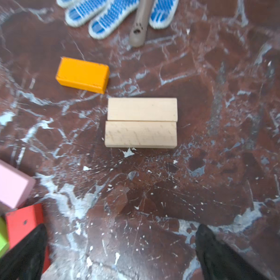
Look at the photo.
Query: Tell me the sideways offset of the orange block at (82, 75) relative to the end effector. Use cm. Tell me briefly.
Result: 4.1 cm to the left to line up with the orange block at (82, 75).
Query: How far must the end effector move forward until its tips are level with the orange block at (82, 75)? Use cm. Tell me briefly.
Result: Around 13.6 cm forward.
Query: Tell me whether the hand should shift up or down, as the wrist camera sees it, to point at the orange block at (82, 75). Tell me briefly.
Result: The answer is up.
